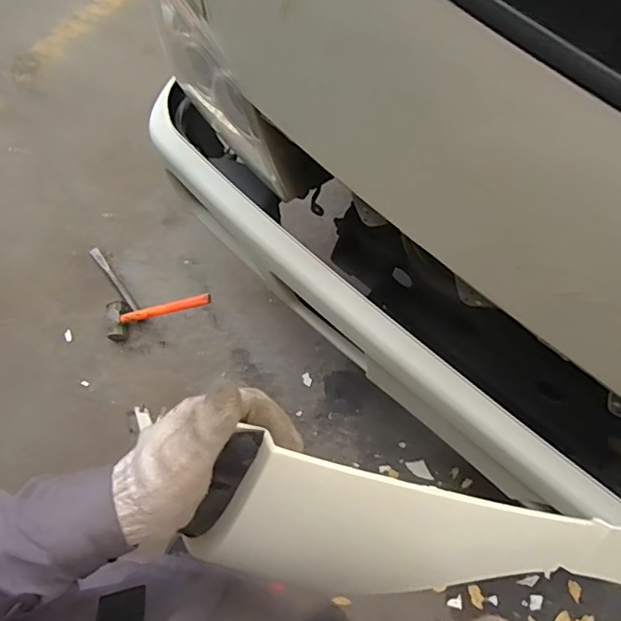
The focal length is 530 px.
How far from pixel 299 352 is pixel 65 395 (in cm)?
67.2

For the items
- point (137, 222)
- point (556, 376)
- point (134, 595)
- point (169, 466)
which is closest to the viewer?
point (169, 466)

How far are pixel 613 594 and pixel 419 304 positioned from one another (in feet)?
2.96

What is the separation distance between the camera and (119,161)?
175.8 centimetres

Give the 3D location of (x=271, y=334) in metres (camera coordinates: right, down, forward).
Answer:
(-0.115, 0.072, 1.533)

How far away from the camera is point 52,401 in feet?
4.73

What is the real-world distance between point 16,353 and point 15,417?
180 mm

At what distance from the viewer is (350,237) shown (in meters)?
1.06

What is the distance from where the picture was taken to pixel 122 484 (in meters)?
0.32

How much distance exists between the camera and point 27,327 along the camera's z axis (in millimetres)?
1482

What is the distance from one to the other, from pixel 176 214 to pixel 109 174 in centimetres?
27.4

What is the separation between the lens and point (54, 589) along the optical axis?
321 mm

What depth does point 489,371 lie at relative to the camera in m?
1.02

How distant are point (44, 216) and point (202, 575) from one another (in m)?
1.43

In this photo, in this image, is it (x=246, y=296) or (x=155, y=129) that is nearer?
(x=155, y=129)

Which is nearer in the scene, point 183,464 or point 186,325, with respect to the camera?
point 183,464

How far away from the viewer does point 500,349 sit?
1.01 meters

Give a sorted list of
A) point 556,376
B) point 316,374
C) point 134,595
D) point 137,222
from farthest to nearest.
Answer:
point 137,222, point 316,374, point 556,376, point 134,595

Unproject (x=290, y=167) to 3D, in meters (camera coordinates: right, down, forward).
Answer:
(-0.034, -0.223, 0.858)

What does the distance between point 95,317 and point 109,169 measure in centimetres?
53.5

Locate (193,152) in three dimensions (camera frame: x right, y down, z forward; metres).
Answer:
(-0.217, -0.288, 0.993)

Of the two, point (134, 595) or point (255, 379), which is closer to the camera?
point (134, 595)

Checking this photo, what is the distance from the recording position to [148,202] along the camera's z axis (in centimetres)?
170.0
